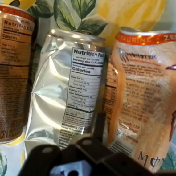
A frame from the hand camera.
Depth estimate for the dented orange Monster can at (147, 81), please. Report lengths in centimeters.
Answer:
19.3
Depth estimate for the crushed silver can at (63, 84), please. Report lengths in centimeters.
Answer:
22.0
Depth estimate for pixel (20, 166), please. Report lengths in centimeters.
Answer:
33.1
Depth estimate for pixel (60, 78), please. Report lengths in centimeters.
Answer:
21.9
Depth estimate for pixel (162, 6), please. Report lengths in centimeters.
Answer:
20.9
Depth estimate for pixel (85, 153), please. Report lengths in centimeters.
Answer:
10.7
